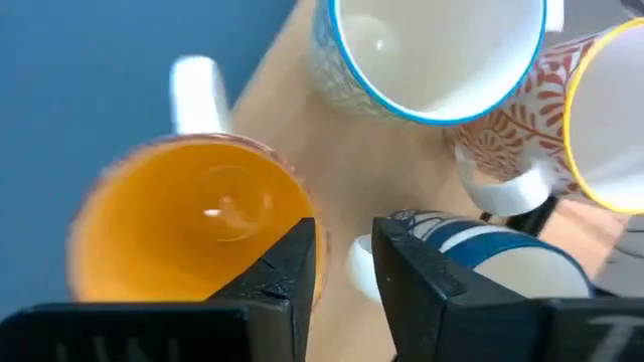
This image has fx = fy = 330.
Could you check if the blue-striped mug at x=503, y=255 is closer to the camera than 0.06 metres?
Answer:
no
Where along the depth axis is the point at x=155, y=129, counting from the camera?
Answer:
approx. 0.24 metres
If I'm looking through this camera, how far away is the point at x=392, y=164?
Answer:
approx. 0.24 metres
Say the depth of the point at x=62, y=301.
Answer:
approx. 0.24 metres
Can you tell me which is farther away, the point at x=343, y=65 or the point at x=19, y=278?
Answer:
the point at x=19, y=278
Camera-to-point at x=53, y=135 range?
Answer:
approx. 0.23 metres
